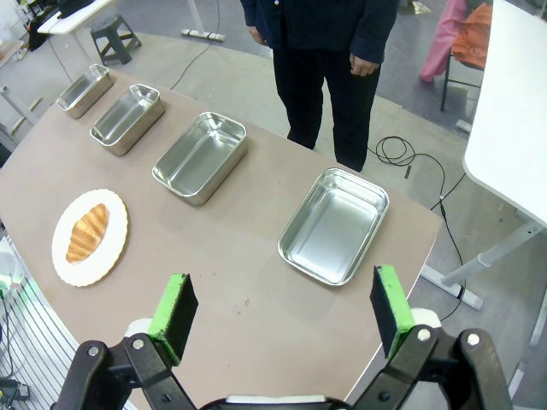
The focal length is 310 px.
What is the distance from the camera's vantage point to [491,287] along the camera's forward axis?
3.917 ft

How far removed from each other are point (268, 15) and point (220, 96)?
132.6 cm

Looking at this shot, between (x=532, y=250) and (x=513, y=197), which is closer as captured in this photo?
(x=513, y=197)

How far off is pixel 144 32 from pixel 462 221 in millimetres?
3279

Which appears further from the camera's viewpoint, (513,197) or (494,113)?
(494,113)

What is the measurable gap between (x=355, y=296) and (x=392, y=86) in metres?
1.776

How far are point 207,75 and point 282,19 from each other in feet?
5.077

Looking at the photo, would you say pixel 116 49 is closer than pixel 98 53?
Yes

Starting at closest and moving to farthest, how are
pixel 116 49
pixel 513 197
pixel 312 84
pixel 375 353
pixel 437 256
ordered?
pixel 375 353, pixel 513 197, pixel 312 84, pixel 437 256, pixel 116 49

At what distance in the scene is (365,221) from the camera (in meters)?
0.526

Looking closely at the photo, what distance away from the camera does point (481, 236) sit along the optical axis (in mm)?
1310

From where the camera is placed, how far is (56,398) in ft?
1.885

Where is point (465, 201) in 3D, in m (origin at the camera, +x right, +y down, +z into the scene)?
(1.003, -0.052, 1.406)

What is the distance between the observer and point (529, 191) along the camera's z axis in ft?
1.688

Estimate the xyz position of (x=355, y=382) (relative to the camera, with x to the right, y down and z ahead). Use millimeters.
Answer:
(127, 265, 416)

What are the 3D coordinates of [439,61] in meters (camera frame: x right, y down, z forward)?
(1.007, -0.908, 1.535)

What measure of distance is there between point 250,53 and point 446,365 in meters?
2.457

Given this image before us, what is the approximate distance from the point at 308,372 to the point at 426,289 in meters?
1.050

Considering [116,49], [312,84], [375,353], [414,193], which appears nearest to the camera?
[375,353]

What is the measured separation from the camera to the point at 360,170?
57.53 inches

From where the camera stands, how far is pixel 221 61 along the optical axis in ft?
7.143

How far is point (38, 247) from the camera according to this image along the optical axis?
0.606m

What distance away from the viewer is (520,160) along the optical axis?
0.548 metres
